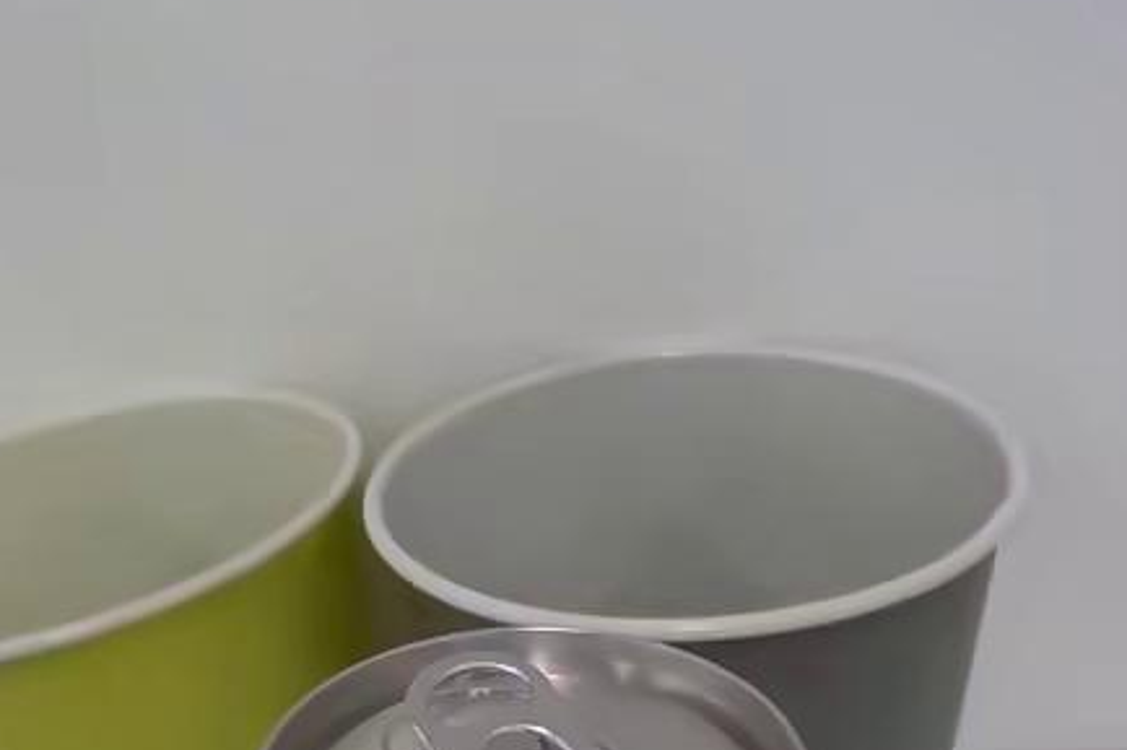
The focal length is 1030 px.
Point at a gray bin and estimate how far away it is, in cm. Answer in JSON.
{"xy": [723, 577], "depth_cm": 44.1}
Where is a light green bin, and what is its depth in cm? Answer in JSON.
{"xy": [110, 681], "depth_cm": 28.9}
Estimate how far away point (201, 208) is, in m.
0.419
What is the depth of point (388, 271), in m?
0.424
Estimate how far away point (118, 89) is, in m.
0.401
